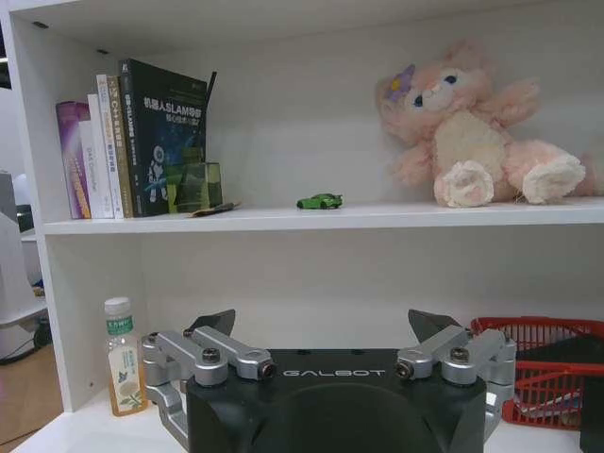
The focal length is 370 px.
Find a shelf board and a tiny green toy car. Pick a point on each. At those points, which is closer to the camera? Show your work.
Shelf board: pixel (573, 209), depth ≈ 44.8 cm
Tiny green toy car: pixel (322, 200), depth ≈ 60.3 cm
Comparison: 44.8 < 60.3
Answer: shelf board
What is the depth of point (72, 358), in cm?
66.9
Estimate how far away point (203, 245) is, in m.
0.83
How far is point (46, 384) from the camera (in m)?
2.19
